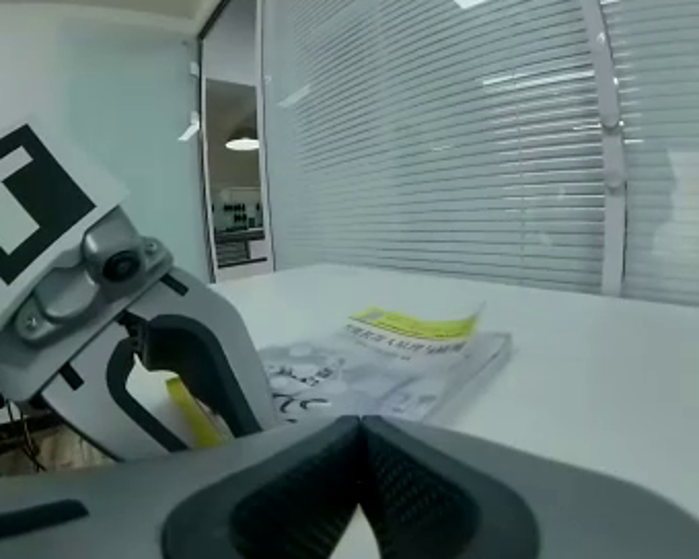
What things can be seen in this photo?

A white table, a book with a yellow strip on its cover, two grippers, window blinds, and a doorway with a lamp beyond it.

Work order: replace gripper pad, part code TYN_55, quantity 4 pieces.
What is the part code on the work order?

TYN_55

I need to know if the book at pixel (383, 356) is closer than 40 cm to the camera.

yep

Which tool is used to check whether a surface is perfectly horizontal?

A spirit level

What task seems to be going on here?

Two grippers seem to be getting ready to handle a book on a white table.

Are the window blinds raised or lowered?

Lowered

